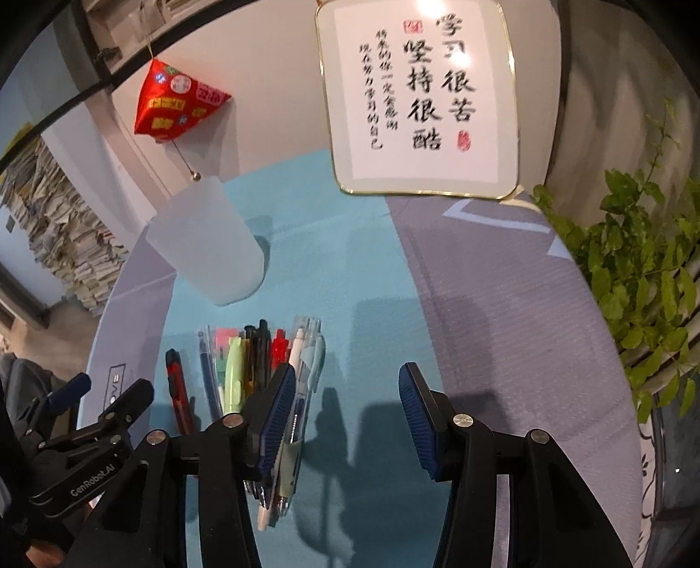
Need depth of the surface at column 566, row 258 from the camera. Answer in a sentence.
It's roughly 181 mm from the lens.
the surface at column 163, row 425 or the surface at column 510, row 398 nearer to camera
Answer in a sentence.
The surface at column 510, row 398 is nearer the lens.
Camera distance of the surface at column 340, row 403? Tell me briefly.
Close to 161 mm.
